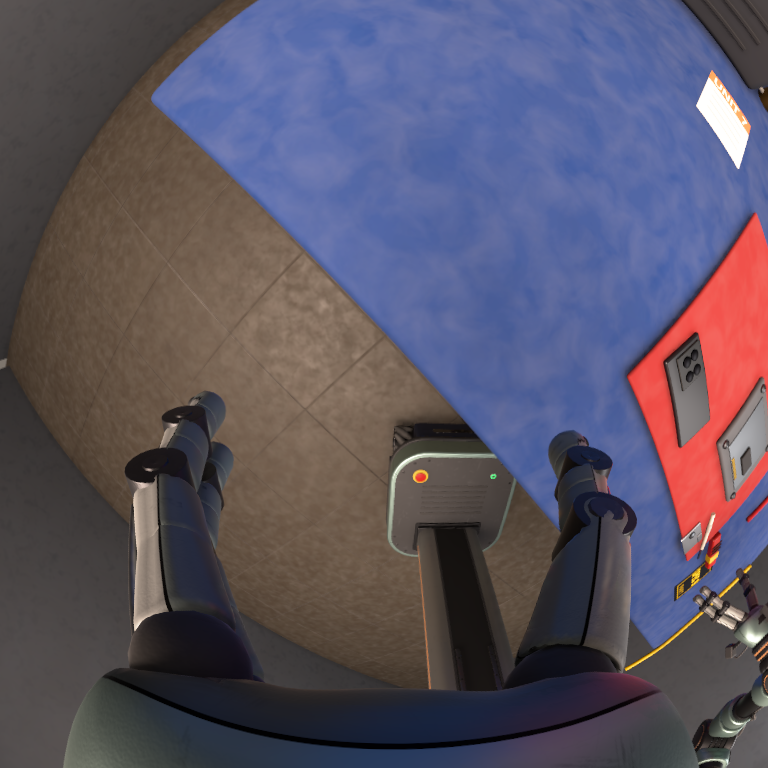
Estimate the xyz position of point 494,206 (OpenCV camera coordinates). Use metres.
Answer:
(0.104, -0.167, 0.270)

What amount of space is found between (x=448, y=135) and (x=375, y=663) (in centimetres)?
279.2

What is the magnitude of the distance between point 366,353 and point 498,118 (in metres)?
0.925

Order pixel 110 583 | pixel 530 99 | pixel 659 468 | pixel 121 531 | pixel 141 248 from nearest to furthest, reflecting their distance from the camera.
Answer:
pixel 530 99, pixel 659 468, pixel 141 248, pixel 110 583, pixel 121 531

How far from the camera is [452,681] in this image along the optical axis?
0.512 metres

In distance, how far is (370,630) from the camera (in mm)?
1663

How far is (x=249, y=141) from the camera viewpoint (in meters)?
0.250

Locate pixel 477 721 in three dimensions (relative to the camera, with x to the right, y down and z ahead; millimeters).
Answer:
(9, 34, 20)

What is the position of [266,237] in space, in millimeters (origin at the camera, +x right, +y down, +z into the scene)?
(-403, -502, 1011)

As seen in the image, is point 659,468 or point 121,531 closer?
point 659,468

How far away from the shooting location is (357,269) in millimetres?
292

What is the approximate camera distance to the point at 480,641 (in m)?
0.614

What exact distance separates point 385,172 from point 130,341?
4.564ft

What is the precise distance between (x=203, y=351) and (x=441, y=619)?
119.6 centimetres

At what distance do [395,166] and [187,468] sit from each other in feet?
0.979

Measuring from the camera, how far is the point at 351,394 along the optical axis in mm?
1181

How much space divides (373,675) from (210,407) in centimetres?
293.3

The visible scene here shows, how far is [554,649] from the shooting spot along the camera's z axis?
0.126ft

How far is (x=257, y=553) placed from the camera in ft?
4.783

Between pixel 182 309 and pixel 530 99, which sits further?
pixel 182 309

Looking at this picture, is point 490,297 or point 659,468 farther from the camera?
point 659,468

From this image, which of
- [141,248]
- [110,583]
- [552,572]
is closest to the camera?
[552,572]

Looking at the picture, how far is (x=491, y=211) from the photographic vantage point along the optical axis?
0.271m
